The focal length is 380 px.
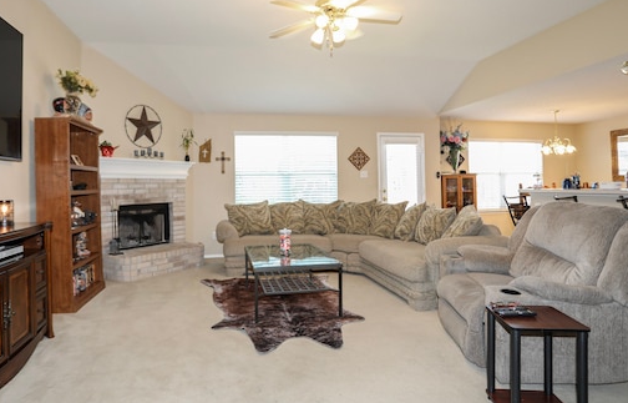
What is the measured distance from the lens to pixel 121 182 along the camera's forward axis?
197 inches

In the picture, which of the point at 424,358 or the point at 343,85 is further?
the point at 343,85

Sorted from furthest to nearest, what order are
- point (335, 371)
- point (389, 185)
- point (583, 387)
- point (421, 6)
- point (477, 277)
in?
point (389, 185) → point (421, 6) → point (477, 277) → point (335, 371) → point (583, 387)

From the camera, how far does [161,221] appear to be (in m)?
5.74

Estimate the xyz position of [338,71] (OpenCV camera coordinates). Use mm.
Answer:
(347, -1915, 5646)

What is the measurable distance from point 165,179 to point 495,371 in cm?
483

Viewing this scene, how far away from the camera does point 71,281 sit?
3406 millimetres

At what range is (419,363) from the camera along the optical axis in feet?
8.59

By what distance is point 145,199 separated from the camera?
534cm

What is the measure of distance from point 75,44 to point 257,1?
7.61ft

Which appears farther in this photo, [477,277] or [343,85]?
[343,85]

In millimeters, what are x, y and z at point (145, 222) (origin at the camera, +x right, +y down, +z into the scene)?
(-2500, 312, 5490)

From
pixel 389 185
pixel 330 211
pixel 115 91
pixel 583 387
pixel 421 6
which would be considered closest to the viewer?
pixel 583 387

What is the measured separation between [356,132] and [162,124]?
11.2 feet

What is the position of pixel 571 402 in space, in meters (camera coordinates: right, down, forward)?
(1.40, 1.09, 2.23)

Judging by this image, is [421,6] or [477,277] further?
[421,6]

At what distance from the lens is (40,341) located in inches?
107

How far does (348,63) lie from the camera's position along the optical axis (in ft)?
17.9

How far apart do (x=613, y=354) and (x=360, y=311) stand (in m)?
1.83

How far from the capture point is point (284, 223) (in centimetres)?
573

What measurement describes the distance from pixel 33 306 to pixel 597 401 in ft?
11.4

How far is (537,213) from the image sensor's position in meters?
3.14

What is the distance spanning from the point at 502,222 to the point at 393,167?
277 cm
